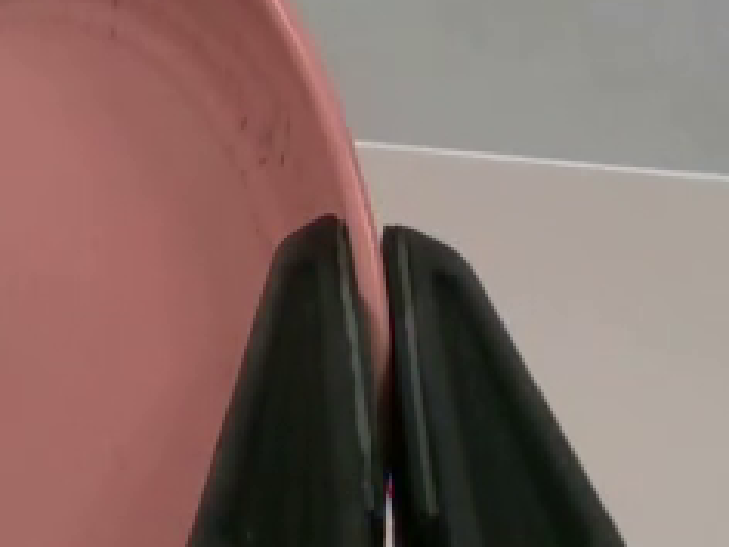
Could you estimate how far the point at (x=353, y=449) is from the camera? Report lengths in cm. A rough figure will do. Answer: 9
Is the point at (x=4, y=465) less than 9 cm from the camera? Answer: No
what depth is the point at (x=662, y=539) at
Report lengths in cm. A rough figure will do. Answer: 57
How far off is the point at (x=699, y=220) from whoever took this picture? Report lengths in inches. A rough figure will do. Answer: 33
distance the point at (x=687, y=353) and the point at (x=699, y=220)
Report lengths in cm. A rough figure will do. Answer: 18
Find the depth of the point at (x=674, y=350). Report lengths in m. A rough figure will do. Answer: 0.71
